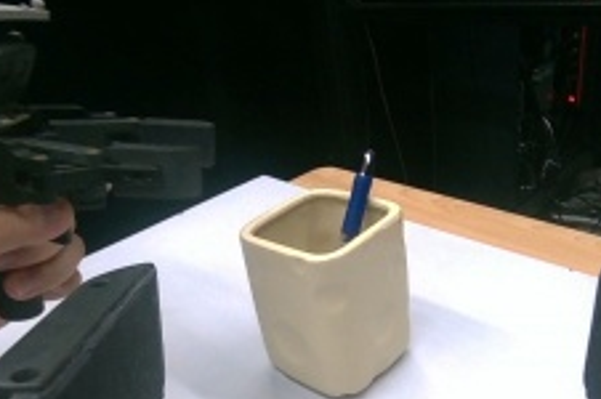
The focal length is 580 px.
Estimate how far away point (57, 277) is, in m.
0.33
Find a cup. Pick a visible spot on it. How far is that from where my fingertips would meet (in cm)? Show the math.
Where the fingertips would meet: at (356, 294), depth ~ 11.2 cm
Cup: at (328, 291), depth ~ 32.2 cm
Ahead = object depth - fingertip depth = 32.2 - 11.2 = 21.0 cm
Right of the fingertips ~ 0.1 cm
Down from the fingertips ~ 1.1 cm
Distance = sqrt(ahead**2 + right**2 + down**2) = sqrt(21.0**2 + 0.1**2 + 1.1**2) = 21.0 cm
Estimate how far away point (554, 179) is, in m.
1.97
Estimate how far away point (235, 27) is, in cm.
127.1
